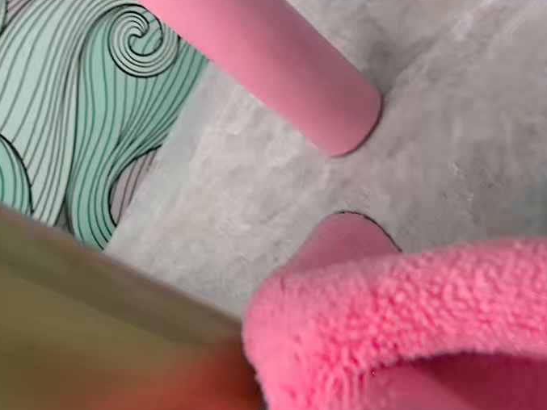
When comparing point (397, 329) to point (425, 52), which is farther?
point (425, 52)

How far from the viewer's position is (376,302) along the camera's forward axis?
0.081 m

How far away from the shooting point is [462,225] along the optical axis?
0.313 m

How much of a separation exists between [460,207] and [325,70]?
13.2 cm

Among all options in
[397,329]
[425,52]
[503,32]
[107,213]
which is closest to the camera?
[397,329]

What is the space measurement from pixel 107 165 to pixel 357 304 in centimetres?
74.1

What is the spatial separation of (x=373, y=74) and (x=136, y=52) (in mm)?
455

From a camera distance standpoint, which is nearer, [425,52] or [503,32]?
[503,32]

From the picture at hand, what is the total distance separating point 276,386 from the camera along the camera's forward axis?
3.26 inches

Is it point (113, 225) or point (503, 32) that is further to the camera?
point (113, 225)

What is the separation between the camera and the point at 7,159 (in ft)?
2.312

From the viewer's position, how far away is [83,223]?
766mm

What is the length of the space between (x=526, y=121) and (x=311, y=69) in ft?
0.476

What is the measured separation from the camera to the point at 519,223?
0.938ft

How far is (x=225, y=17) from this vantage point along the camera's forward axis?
13.35 inches

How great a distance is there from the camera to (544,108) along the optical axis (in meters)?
0.303

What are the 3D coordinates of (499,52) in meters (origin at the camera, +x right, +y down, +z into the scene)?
(0.153, -0.096, 0.347)

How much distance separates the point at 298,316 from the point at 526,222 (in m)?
0.237

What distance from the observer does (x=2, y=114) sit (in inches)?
27.38

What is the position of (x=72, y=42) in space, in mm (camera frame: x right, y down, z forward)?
(-271, -210, 732)

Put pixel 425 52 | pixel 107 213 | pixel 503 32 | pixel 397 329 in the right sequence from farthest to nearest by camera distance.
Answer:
1. pixel 107 213
2. pixel 425 52
3. pixel 503 32
4. pixel 397 329

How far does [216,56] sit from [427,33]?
174 millimetres

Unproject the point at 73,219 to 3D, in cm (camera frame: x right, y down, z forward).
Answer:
(-26.4, 1.1, 75.9)
